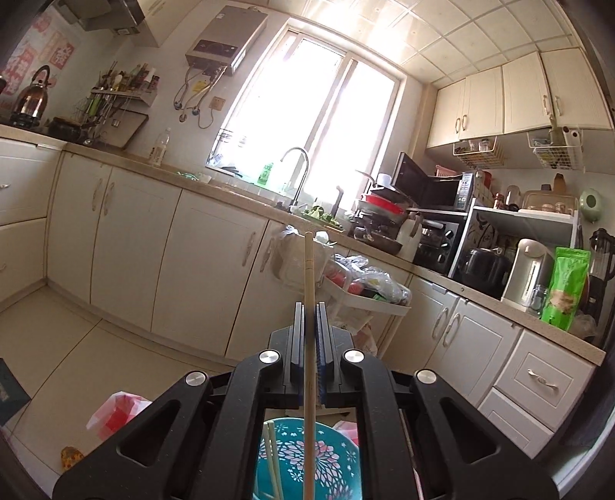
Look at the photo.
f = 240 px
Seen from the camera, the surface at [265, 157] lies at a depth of 144.1 centimeters.
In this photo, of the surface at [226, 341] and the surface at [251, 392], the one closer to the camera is the surface at [251, 392].
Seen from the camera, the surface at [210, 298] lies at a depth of 91.9 centimeters.
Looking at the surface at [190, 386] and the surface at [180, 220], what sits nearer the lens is the surface at [190, 386].
